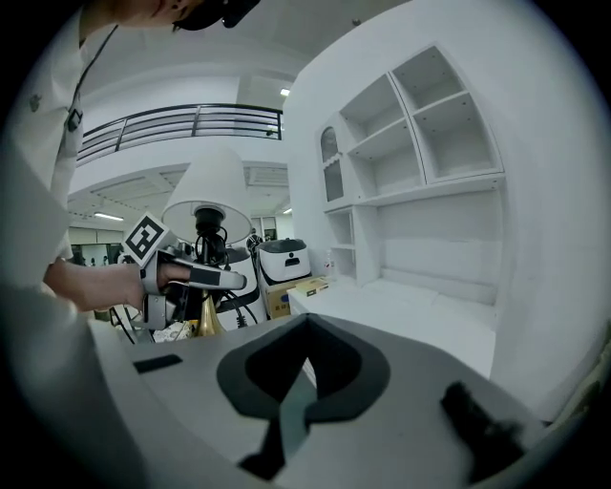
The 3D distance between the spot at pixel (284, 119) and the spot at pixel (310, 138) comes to 1.33 m.
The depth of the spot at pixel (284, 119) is 2.20 m.
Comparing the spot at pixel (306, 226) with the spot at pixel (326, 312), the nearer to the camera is the spot at pixel (326, 312).
